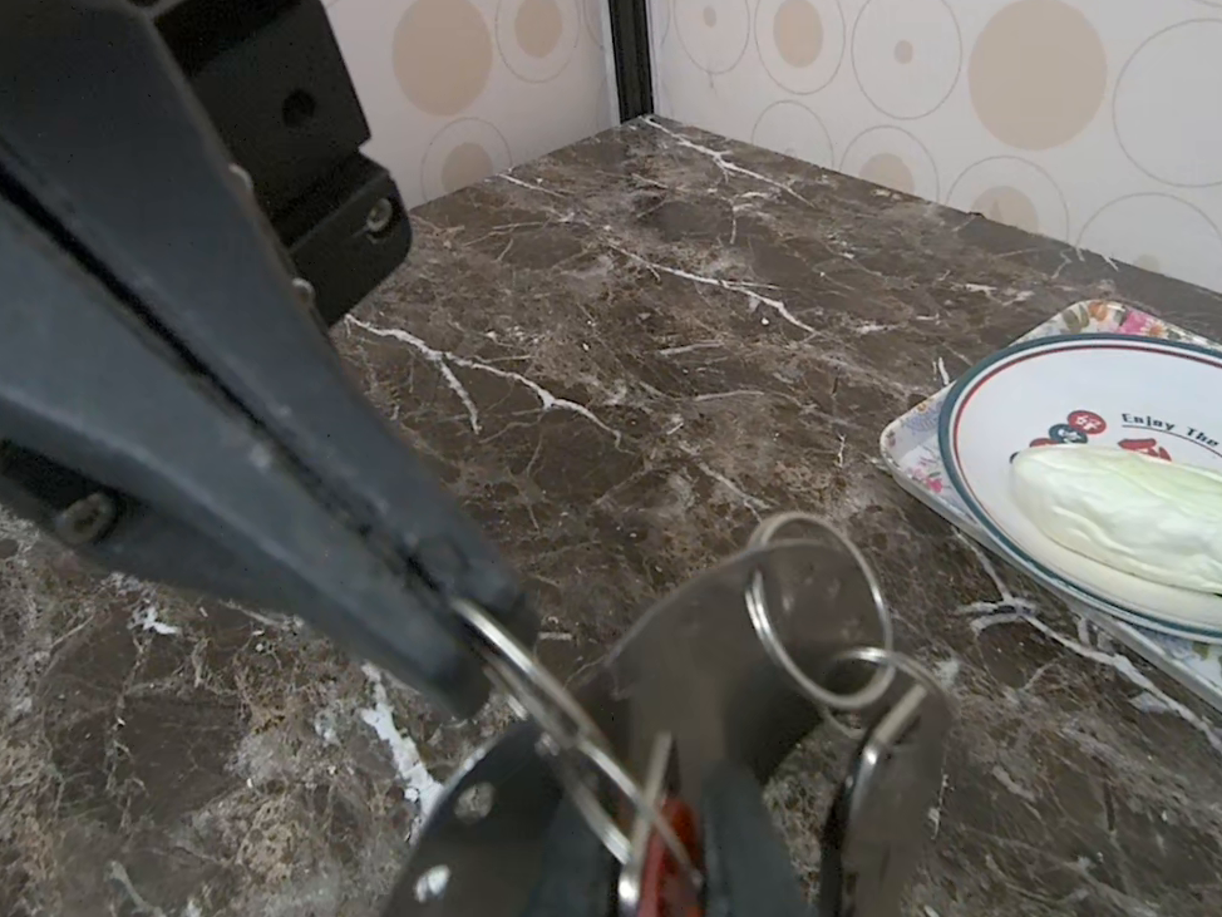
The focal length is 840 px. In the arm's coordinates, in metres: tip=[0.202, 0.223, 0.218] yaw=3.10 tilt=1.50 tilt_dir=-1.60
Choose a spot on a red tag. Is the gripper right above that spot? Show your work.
Red tag: at (670, 900)
Where the gripper would land: (662, 822)
Gap right in the image ≈ 0.002 m
Gap up in the image ≈ -0.014 m
Image right, in the arm's axes = (cos(yaw), sin(yaw)) = (cos(3.10), sin(3.10)) = (-0.999, 0.042)
Image up, in the arm's axes = (-sin(yaw), cos(yaw)) = (-0.042, -0.999)
Move = gap right × image right + gap up × image up = 0.002 × (-0.999, 0.042) + (-0.014) × (-0.042, -0.999) = (-0.001, 0.014) m
Target = tip + move = (0.202, 0.223) + (-0.001, 0.014) = (0.201, 0.237) m
Distance to move = √((-0.001)² + 0.014²) = 0.014 m
Lined up (within 0.02 m)? 0.014 < 0.02, so yes
